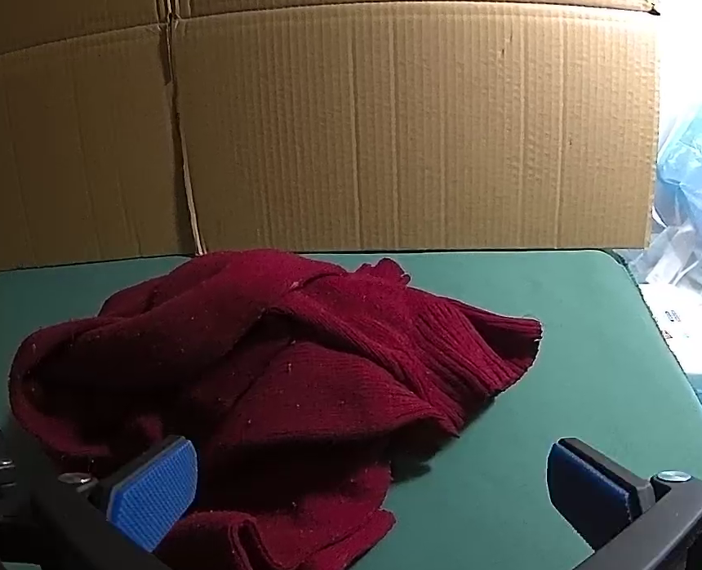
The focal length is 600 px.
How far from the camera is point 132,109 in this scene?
0.54 m

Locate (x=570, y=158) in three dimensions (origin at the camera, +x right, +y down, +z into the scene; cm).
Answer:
(20.6, -12.0, 53.7)

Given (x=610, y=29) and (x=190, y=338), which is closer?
(x=190, y=338)

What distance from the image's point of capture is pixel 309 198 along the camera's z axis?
1.858 feet

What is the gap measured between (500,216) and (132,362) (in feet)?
1.22

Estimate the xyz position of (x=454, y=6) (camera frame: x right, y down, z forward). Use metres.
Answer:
(0.088, -0.243, 0.482)

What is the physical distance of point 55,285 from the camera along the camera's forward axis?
546 mm

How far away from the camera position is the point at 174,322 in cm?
33.5

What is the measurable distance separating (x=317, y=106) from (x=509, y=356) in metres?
0.28

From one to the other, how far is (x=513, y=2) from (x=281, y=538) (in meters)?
0.46

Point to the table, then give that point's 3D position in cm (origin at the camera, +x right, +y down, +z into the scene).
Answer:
(532,483), at (11.0, 12.0, 34.3)

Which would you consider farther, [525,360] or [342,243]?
[342,243]

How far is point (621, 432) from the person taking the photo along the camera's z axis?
37.9cm

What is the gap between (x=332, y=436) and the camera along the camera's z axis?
309 mm

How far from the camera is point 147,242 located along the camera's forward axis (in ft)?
1.95

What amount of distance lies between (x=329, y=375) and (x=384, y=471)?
0.220ft

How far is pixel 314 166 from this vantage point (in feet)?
1.81
